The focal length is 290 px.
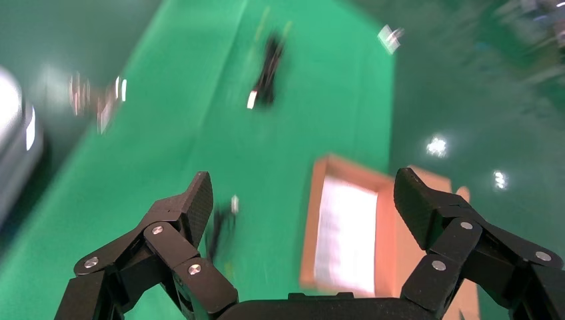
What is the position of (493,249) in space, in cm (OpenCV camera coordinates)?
(6.9, 2.8, 9.5)

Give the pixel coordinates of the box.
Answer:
(314, 220)

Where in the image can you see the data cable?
(267, 69)

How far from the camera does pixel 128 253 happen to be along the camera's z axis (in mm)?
94

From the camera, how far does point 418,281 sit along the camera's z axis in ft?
0.24

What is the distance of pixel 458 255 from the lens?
0.08 metres

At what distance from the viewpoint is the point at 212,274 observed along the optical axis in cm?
8.0

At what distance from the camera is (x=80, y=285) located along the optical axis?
7.8 centimetres

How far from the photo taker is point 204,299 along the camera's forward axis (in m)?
0.07

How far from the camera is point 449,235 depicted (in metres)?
0.09

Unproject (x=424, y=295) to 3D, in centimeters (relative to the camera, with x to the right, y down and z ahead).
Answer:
(3.4, 3.2, 7.0)

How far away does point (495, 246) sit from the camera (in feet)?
0.31
